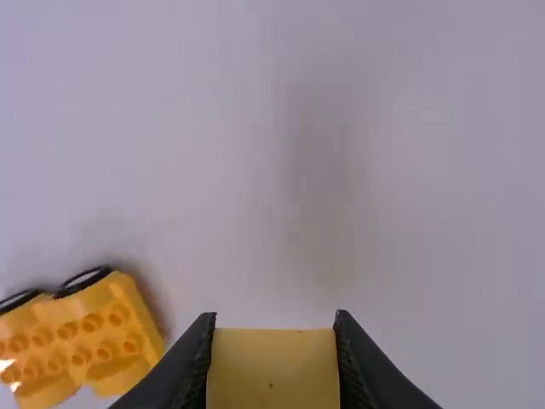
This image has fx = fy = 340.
Of the surface at x=360, y=247 and the yellow block @ x=272, y=371, which has the smaller depth? Answer in a sentence.
Of the surface at x=360, y=247 and the yellow block @ x=272, y=371, the shallower in depth is the yellow block @ x=272, y=371.
For the log: distance between the surface at x=89, y=315 and the yellow block @ x=272, y=371? Answer in a sentence.
The vector from the surface at x=89, y=315 to the yellow block @ x=272, y=371 has a length of 12.4 centimetres.
Where along the depth axis is the surface at x=197, y=76, counting from the camera? Answer in a sentence.
From the viewpoint of this photo, the surface at x=197, y=76 is 15.5 centimetres away.
In this picture, how far from the camera is the surface at x=89, y=315? Answer in a sentence.
The estimated depth of the surface at x=89, y=315 from the camera is 16.5 centimetres.
Quick check: how far is the surface at x=501, y=354 from the surface at x=8, y=230? Answer in a sentence.
The surface at x=501, y=354 and the surface at x=8, y=230 sit about 27.5 centimetres from each other.
What's the depth to the surface at x=8, y=230? Answer in a sentence.
The z-distance from the camera to the surface at x=8, y=230 is 18.8 centimetres.
